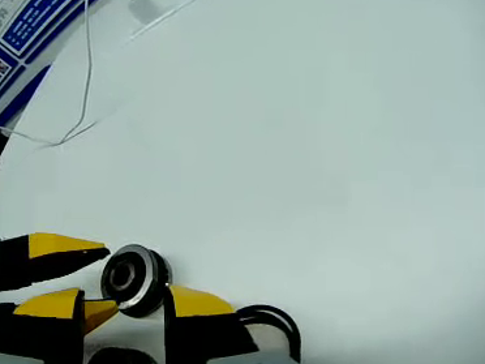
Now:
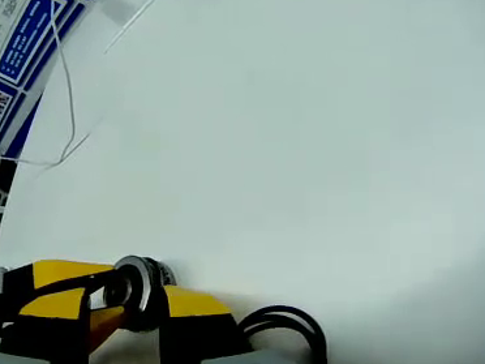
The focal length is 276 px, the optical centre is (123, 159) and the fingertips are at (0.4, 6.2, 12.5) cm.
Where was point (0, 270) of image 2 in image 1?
out of view
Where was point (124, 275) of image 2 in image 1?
[127, 261]
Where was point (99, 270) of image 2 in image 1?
[92, 247]
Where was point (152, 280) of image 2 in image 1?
[155, 270]
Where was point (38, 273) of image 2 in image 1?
[33, 244]
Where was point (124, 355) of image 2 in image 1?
[113, 335]
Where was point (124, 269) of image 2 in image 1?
[127, 255]
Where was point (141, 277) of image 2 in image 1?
[144, 264]
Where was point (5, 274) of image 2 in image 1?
out of view
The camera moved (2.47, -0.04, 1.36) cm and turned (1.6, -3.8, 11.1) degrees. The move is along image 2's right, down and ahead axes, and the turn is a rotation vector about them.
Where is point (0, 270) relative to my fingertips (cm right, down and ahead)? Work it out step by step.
In image 1: out of view, so can't triangulate
Depth by eye ≈ 15.4 cm
Right of the camera ≈ -7.9 cm
Down from the camera ≈ 7.1 cm
From the fingertips = (right, down, depth) - fingertips = (-7.9, 7.1, 15.4) - (0.4, 6.2, 12.5) = (-8.3, 0.9, 2.9) cm
Would the fingertips close on that exact spot? no
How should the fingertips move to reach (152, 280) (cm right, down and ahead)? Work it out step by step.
In image 1: (155, 270)
Lens distortion: small
Without the rotation = (155, 270) rotated by (-1.6, 3.8, -11.1) degrees = (196, 270)
Parallax in x = 196 - 152 = 44 px
Pixels from centre = 196 - 123 = 73 px
Depth = (focal length × move right - pixels from centre × move ahead) / parallax = (276 × 2.47 - 73 × 1.36) / 44 = (681.72 - 99.28) / 44 = 582.44 / 44 = 13.2 cm
Right of the camera ≈ 1.5 cm
Down from the camera ≈ 6.2 cm
From the fingertips = (right, down, depth) - fingertips = (1.5, 6.2, 13.2) - (0.4, 6.2, 12.5) = (1.1, 0.0, 0.7) cm
Would the fingertips close on that exact spot? maybe
